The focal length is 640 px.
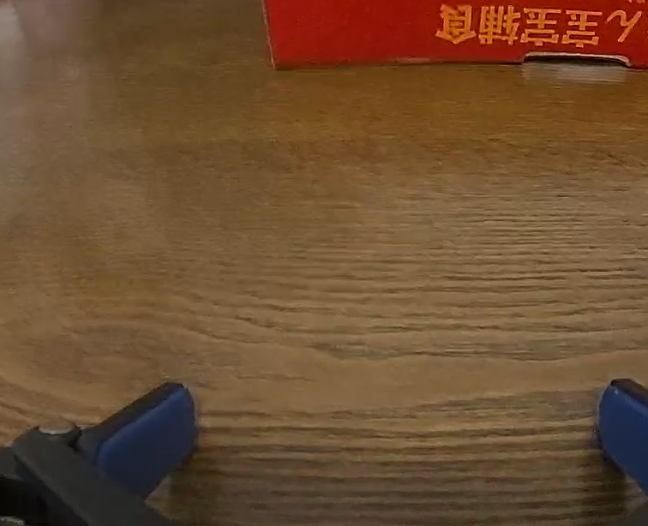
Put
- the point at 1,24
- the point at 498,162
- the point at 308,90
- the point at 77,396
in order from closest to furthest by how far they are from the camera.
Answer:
the point at 77,396
the point at 498,162
the point at 308,90
the point at 1,24

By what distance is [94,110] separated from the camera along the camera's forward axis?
31.3 centimetres

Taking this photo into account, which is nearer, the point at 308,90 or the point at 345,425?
the point at 345,425

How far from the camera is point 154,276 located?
8.25 inches

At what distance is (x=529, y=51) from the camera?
0.305 meters

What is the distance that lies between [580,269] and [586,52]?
0.543 ft

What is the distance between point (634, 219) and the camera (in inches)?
8.22

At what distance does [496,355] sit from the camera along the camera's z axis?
171 mm

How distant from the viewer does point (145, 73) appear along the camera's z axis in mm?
344

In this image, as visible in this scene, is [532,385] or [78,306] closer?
[532,385]

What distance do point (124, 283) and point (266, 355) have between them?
60 mm

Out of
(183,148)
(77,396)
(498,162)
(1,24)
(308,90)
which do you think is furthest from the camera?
(1,24)

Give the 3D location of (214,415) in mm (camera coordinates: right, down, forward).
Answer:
(-29, 40, 165)

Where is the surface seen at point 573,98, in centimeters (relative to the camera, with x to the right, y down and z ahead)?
(11.8, -7.8, 28.2)

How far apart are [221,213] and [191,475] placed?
10.8 cm

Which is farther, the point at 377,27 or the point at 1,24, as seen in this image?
the point at 1,24

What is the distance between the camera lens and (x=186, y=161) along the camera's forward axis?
0.264m

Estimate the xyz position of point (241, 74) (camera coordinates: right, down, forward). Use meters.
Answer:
(-0.045, -0.099, 0.327)

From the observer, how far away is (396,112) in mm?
280

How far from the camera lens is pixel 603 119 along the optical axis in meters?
0.264

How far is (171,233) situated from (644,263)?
16.4 cm

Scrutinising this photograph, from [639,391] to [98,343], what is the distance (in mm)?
151

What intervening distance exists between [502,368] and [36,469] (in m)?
0.123
